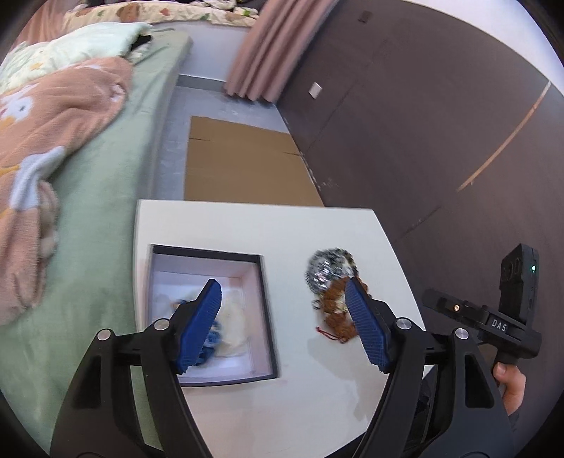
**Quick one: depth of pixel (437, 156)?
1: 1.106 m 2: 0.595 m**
2

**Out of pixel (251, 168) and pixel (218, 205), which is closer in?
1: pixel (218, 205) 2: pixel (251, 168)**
1

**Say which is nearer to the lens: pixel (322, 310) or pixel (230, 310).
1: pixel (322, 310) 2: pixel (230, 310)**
2

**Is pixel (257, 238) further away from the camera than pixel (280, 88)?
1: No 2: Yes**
1

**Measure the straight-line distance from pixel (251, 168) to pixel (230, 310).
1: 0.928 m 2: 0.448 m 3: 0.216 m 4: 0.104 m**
1

